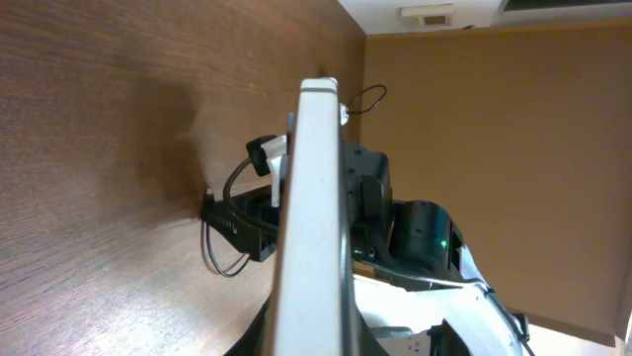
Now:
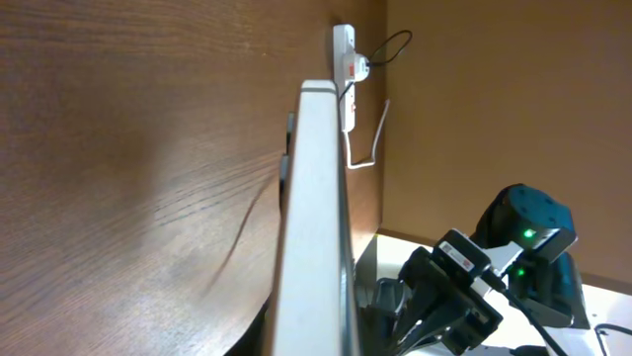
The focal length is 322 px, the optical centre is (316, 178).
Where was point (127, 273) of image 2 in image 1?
[137, 267]
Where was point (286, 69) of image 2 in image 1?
[280, 109]
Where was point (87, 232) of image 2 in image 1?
[113, 225]
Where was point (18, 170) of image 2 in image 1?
[75, 164]
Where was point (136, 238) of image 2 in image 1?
[148, 237]
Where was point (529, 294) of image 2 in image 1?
moved
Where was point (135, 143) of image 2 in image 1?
[160, 155]
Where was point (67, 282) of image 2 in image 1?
[91, 266]
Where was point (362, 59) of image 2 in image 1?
[344, 107]
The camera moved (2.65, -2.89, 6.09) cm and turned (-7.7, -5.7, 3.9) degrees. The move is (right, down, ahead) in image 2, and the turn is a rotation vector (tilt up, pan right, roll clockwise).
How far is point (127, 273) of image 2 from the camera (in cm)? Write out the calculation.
In image 1: (137, 267)
Lens distortion: small
Corrected for the turn = (137, 267) rotated by (7.7, 5.7, -3.9) degrees = (186, 229)
Parallax in x = 186 - 127 = 59 px
Pixels from centre = 186 - 316 = -130 px
Depth = (focal length * move right - pixels from centre * move ahead) / parallax = (322 * 2.65 - (-130) * 6.09) / 59 = (853.3 - (-791.7)) / 59 = 1645 / 59 = 27.9 cm
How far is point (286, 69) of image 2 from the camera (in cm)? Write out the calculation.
In image 1: (280, 109)
Lens distortion: small
Corrected for the turn = (280, 109) rotated by (7.7, 5.7, -3.9) degrees = (305, 64)
Parallax in x = 305 - 286 = 19 px
Pixels from centre = 305 - 316 = -11 px
Depth = (focal length * move right - pixels from centre * move ahead) / parallax = (322 * 2.65 - (-11) * 6.09) / 19 = (853.3 - (-66.99)) / 19 = 920.29 / 19 = 48.4 cm
